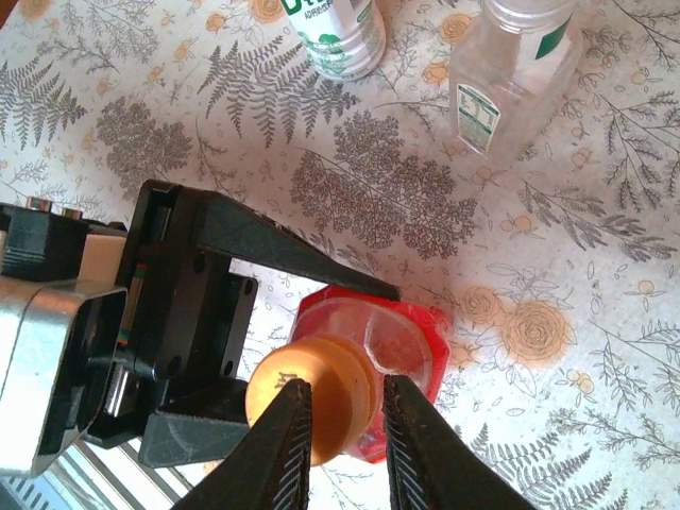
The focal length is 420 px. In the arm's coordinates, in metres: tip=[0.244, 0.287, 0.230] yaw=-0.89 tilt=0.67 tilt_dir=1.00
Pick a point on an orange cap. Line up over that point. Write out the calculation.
Orange cap: pixel (332, 363)
Where the gripper would land: (350, 397)
Error right in the picture ≈ -0.004 m
Error up in the picture ≈ 0.008 m
Picture right, in the arm's axes = (cos(yaw), sin(yaw)) = (cos(-0.89), sin(-0.89)) = (0.629, -0.777)
Picture up, in the arm's axes = (-sin(yaw), cos(yaw)) = (0.777, 0.629)
Move = error right × picture right + error up × picture up = -0.004 × (0.629, -0.777) + 0.008 × (0.777, 0.629) = (0.004, 0.008) m
Target = tip + move = (0.244, 0.287) + (0.004, 0.008) = (0.248, 0.295) m
Distance to move = √(0.004² + 0.008²) = 0.009 m
Already lined up (within 0.02 m)? 0.009 < 0.02, so yes
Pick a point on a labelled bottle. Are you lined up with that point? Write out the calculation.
Labelled bottle: pixel (341, 32)
Where the gripper would land: (350, 397)
Error right in the picture ≈ -0.038 m
Error up in the picture ≈ 0.219 m
Picture right, in the arm's axes = (cos(yaw), sin(yaw)) = (cos(-0.89), sin(-0.89)) = (0.629, -0.777)
Picture up, in the arm's axes = (-sin(yaw), cos(yaw)) = (0.777, 0.629)
Move = error right × picture right + error up × picture up = -0.038 × (0.629, -0.777) + 0.219 × (0.777, 0.629) = (0.146, 0.167) m
Target = tip + move = (0.244, 0.287) + (0.146, 0.167) = (0.390, 0.454) m
Distance to move = √(0.146² + 0.167²) = 0.222 m
Lined up (within 0.02 m)? 0.222 ≥ 0.02, so no
